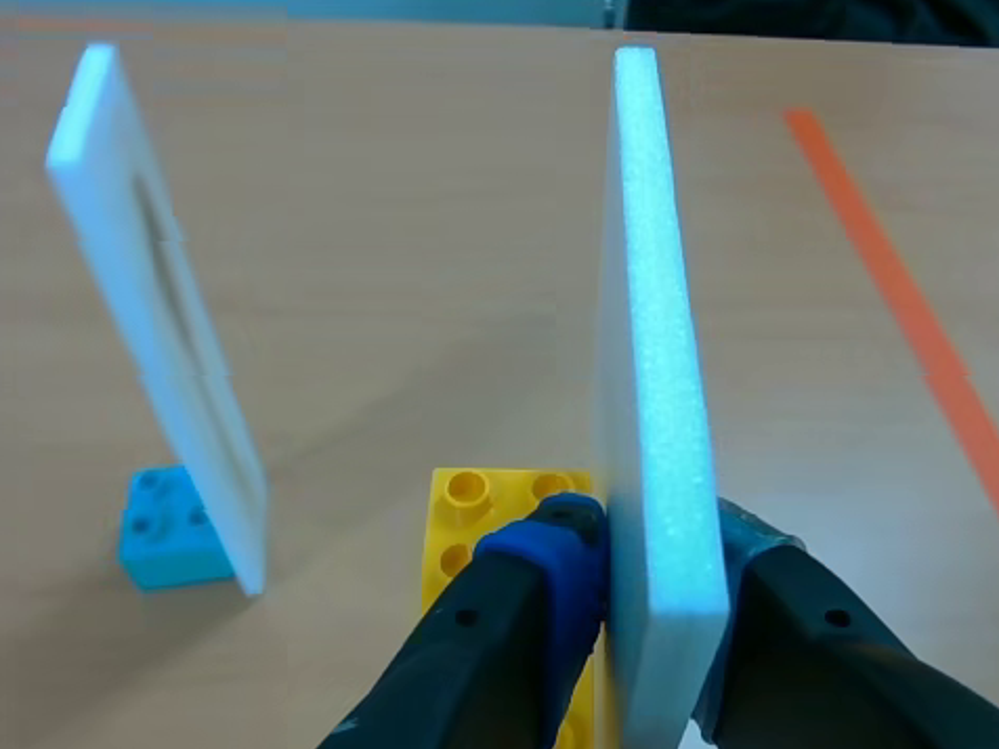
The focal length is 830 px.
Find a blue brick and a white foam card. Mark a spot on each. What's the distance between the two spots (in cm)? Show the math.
Blue brick: pixel (168, 529), depth ≈ 24.0 cm
White foam card: pixel (653, 370), depth ≈ 8.8 cm
Difference across the image ≈ 12.7 cm
Depth difference = 24.0 - 8.8 = 15.2 cm
Distance = sqrt(difference across the image^2 + depth difference^2) = sqrt(12.7^2 + 15.2^2) = 19.8 cm
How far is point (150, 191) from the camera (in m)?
0.174
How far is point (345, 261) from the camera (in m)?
0.347
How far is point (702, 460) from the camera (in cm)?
8.2
